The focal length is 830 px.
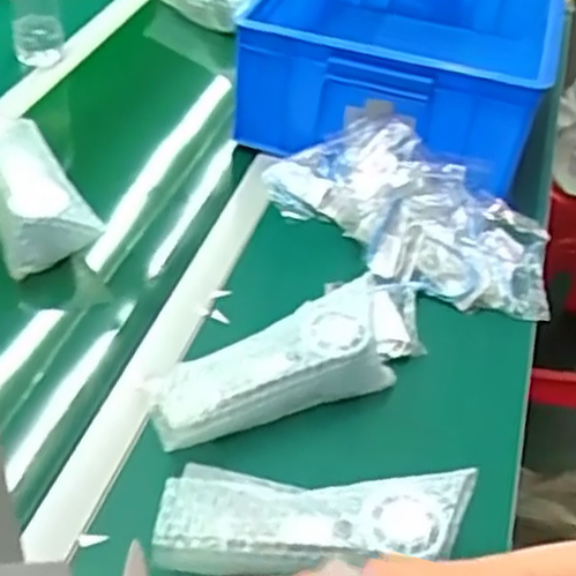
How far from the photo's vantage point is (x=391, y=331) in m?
0.773

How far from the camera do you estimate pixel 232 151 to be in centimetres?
100.6

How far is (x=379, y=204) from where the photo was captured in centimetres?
83.7

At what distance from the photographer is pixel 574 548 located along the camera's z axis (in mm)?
449

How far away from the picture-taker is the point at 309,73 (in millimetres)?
903

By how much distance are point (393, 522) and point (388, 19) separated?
912mm

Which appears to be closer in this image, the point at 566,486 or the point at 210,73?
the point at 210,73

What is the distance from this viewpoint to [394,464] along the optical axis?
755mm

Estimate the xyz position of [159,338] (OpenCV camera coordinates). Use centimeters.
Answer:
(-15.4, 6.1, 99.3)

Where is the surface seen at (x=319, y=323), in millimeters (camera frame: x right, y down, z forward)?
(26, 30, 704)

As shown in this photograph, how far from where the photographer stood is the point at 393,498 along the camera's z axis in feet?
1.928

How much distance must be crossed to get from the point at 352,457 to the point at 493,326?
198 millimetres

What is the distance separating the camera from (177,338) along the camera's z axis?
39.10 inches

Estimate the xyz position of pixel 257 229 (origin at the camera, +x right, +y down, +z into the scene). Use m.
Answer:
(-0.032, -0.063, 0.891)

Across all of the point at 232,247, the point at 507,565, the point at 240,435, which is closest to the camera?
the point at 507,565

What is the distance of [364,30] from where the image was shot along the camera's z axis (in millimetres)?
1306

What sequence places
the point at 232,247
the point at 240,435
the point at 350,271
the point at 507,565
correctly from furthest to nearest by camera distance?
the point at 232,247, the point at 350,271, the point at 240,435, the point at 507,565

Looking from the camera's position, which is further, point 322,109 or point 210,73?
point 210,73

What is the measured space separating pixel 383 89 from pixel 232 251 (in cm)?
24.5

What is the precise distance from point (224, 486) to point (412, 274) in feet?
1.081

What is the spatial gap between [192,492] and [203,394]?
0.091 meters

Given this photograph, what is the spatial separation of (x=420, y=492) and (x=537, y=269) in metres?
0.353

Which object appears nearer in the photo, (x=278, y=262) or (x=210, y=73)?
(x=278, y=262)
